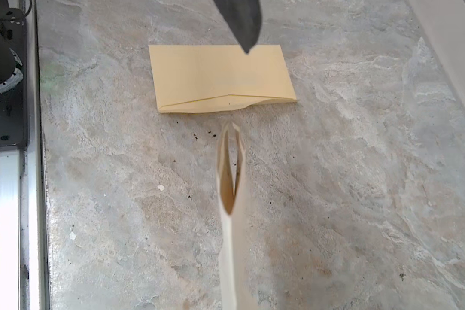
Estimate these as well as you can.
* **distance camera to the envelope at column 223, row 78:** 45.1 cm.
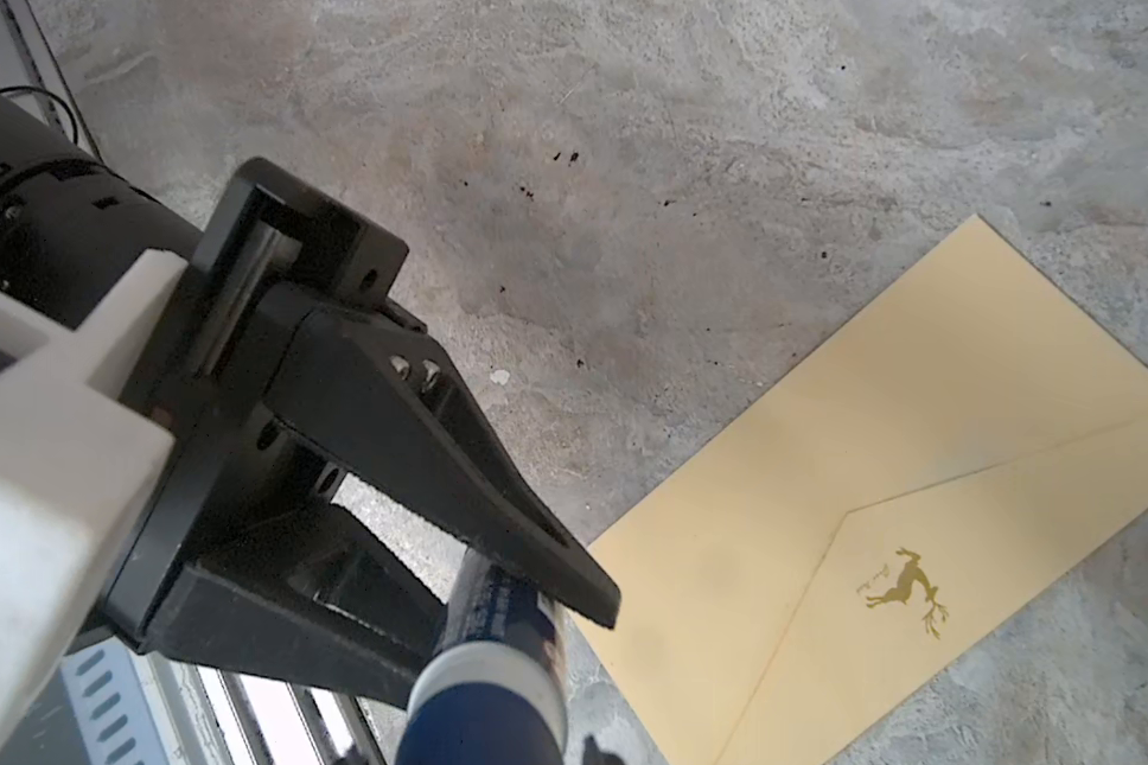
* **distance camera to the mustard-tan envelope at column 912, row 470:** 30.3 cm.
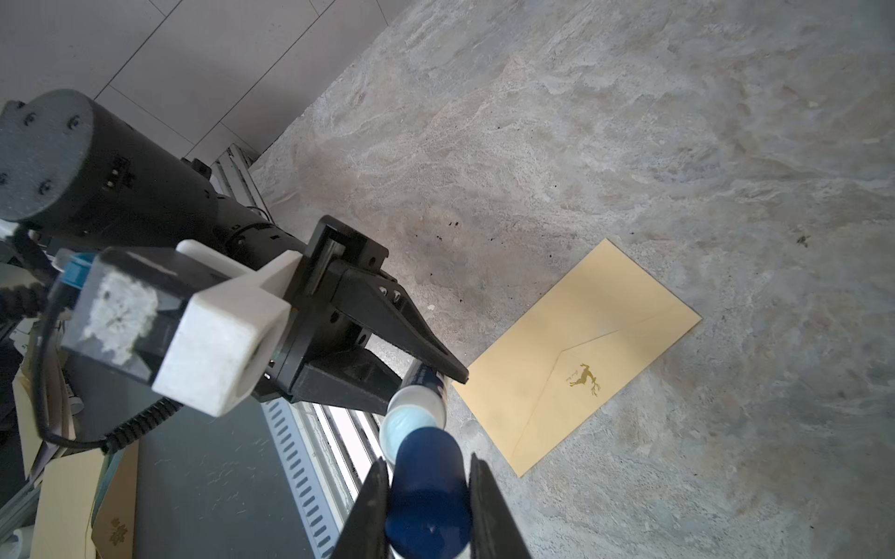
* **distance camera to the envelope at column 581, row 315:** 32.3 cm.
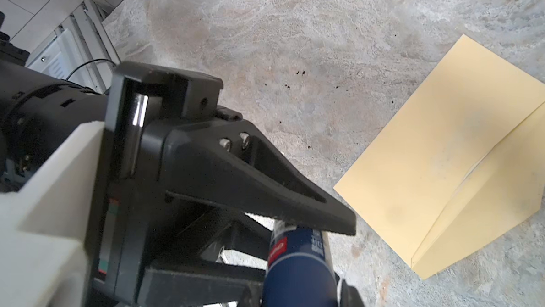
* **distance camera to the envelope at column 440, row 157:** 32.7 cm.
